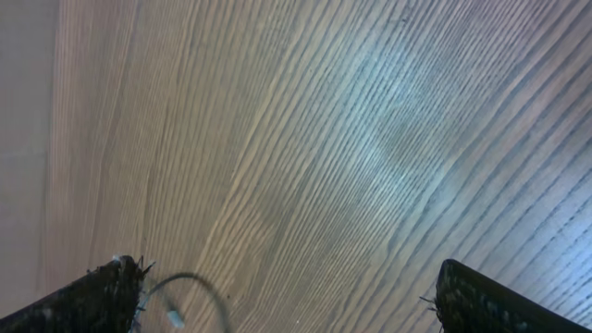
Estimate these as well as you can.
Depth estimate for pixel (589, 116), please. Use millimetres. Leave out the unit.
178
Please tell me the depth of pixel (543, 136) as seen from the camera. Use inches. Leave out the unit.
7.5
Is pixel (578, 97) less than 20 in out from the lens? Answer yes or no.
yes
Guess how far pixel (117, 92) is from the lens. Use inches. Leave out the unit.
15.6
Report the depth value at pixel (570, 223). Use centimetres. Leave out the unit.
19.2
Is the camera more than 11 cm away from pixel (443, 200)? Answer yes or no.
yes
